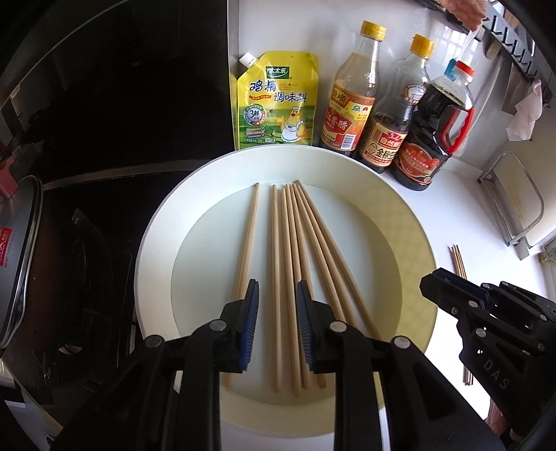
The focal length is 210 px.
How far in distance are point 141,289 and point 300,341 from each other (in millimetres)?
151

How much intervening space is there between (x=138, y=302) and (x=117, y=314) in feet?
0.360

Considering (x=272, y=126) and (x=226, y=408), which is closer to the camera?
(x=226, y=408)

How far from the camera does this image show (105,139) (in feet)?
0.802

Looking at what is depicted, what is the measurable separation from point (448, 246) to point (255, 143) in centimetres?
37.8

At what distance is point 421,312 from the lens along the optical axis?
17.0 centimetres

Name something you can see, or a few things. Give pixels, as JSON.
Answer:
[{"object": "black stove", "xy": [70, 264]}]

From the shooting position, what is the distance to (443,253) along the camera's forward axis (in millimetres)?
274

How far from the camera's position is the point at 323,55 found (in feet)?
0.759

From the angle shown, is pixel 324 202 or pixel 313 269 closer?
pixel 313 269

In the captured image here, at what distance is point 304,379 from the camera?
0.164 meters

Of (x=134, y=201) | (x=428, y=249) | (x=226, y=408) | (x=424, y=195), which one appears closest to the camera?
(x=226, y=408)

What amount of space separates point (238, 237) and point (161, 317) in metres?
0.121

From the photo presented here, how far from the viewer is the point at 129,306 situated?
7.80 inches

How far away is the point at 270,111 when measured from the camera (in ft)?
0.966

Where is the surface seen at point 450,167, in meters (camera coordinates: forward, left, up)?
(0.387, -0.439, 0.165)

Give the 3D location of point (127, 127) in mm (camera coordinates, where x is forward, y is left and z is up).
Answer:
(237, 230, 160)

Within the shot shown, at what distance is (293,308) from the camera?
19.8 cm
